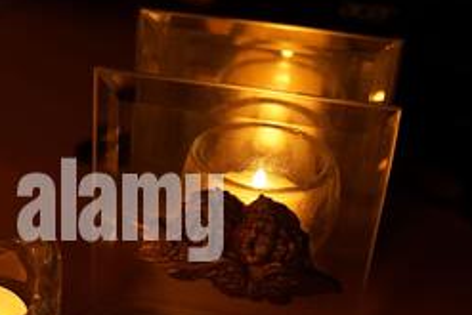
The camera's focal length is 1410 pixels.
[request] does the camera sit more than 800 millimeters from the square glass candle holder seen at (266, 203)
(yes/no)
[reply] no
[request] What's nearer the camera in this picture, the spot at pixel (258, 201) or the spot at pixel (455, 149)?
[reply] the spot at pixel (258, 201)
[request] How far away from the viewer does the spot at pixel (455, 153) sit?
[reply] 608 millimeters
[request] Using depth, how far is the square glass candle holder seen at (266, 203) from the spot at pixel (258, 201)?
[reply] 3 millimeters
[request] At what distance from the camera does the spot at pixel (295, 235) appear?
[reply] 475 millimeters
